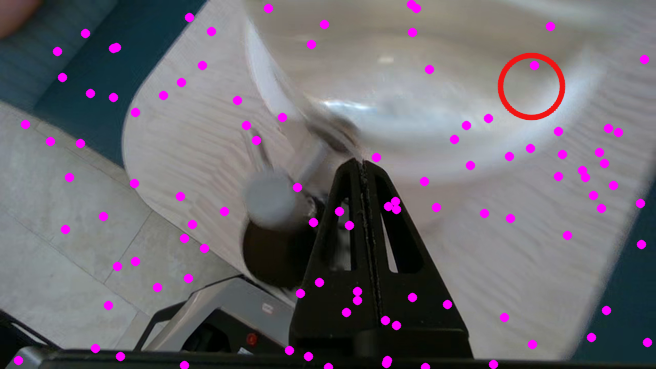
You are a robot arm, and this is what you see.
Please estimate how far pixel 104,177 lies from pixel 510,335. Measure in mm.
1512 mm.
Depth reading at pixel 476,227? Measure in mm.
373 mm.
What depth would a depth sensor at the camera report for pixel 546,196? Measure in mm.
368 mm.
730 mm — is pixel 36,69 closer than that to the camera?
No.
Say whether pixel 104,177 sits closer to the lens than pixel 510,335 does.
No.
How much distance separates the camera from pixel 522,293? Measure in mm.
346 mm.
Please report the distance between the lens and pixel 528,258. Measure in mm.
354 mm.
